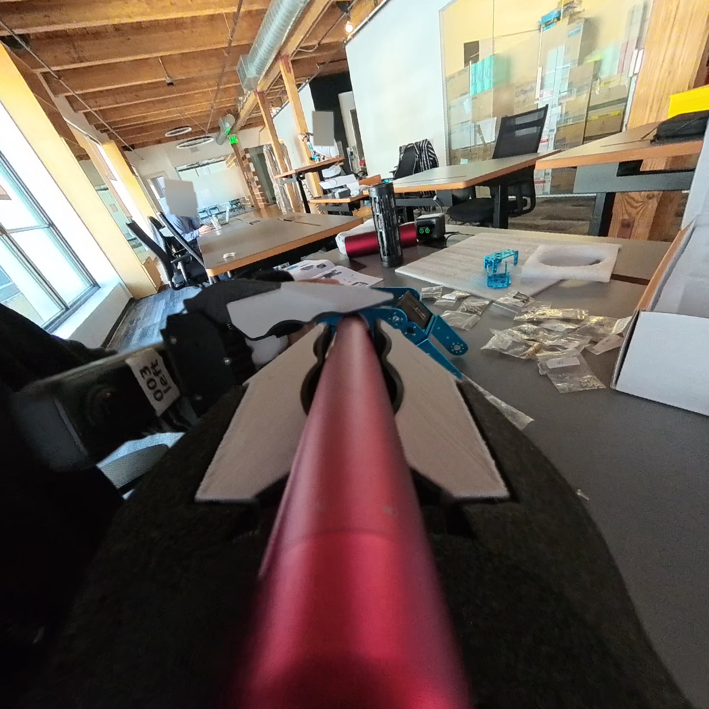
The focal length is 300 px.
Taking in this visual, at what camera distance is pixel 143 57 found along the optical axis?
4.422 metres

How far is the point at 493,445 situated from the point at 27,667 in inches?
12.85

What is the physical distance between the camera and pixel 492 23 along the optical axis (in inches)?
145.99

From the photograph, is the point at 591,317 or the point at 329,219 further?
the point at 329,219

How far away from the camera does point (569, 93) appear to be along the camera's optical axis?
3367 millimetres

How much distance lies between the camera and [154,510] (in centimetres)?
6.1

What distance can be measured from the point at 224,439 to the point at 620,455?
0.971 ft

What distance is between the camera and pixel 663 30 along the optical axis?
163.1 cm

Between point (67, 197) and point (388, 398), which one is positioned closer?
point (388, 398)

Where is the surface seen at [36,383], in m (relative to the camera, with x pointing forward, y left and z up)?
(0.128, 0.137, -0.013)

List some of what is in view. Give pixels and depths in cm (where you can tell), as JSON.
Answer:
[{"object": "black cylinder", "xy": [385, 226], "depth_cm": 68.3}, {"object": "red screwdriver", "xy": [345, 499], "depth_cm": 4.8}, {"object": "white box", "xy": [667, 345], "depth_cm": 23.8}, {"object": "grey table", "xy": [575, 479]}, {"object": "small blue bracket", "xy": [499, 268], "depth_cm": 56.4}]

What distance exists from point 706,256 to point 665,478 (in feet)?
0.873

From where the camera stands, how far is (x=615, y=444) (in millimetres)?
242

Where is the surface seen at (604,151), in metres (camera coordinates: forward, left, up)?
(1.038, -0.872, 0.710)

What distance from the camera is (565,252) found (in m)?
0.534

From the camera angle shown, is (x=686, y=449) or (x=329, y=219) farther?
(x=329, y=219)

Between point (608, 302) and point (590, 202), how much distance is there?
13.354 ft

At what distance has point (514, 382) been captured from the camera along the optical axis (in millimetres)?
324
